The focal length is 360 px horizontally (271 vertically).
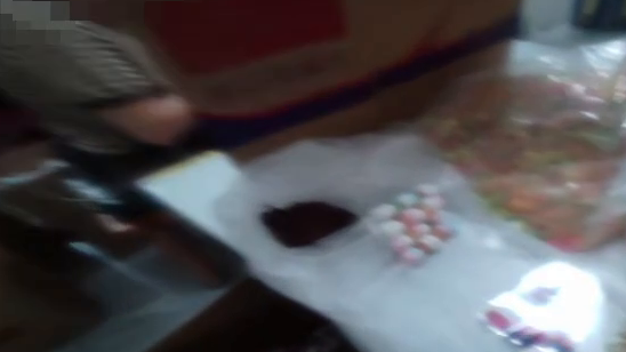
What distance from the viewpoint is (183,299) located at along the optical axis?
1.450 meters

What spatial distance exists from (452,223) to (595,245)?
7.82 inches

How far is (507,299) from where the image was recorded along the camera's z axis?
0.353 metres

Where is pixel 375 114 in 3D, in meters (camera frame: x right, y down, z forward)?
(0.104, -0.137, 0.645)

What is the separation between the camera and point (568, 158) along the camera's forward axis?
1.774ft

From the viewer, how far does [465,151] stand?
61.5 cm

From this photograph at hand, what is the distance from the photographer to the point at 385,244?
1.555 ft

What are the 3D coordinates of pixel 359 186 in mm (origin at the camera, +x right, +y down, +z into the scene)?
(66, 19, 558)

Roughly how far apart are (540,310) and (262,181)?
0.452 metres

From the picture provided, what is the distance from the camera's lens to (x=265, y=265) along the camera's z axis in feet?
1.664

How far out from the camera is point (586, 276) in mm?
338

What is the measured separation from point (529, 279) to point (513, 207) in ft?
0.472

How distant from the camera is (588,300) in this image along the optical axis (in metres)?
0.314

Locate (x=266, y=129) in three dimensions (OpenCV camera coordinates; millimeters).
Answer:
(-64, -95, 663)

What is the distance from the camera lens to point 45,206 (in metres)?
1.687
